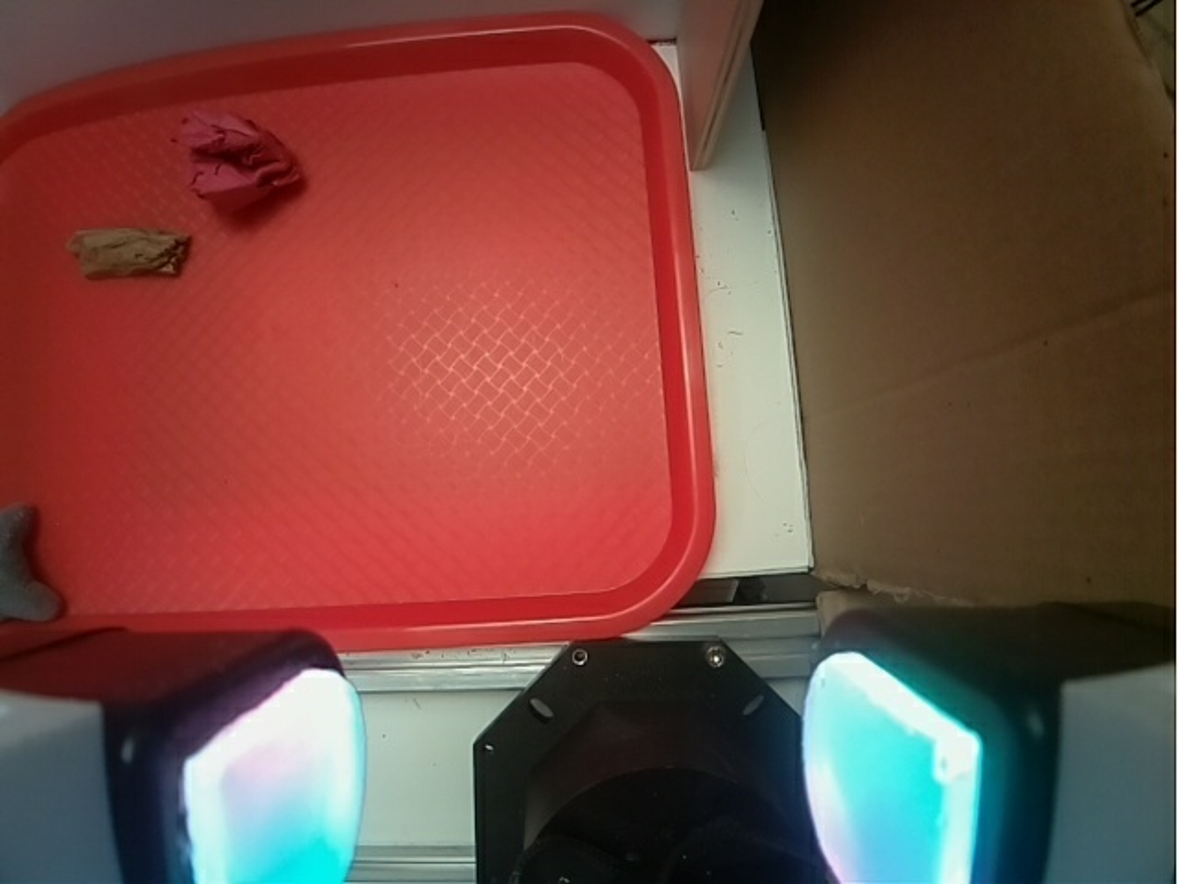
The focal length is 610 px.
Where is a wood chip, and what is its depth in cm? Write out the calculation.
Location: (127, 251)
Endpoints: (128, 229), (128, 277)
Span in the image = 277 - 229 = 48 px
True span: about 2.8 cm
Distance from the camera = focal length * true span / span in the image = 610 * 2.8 / 48 = 35.6 cm
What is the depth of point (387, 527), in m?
0.325
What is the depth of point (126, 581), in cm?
32.4
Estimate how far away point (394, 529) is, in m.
0.324
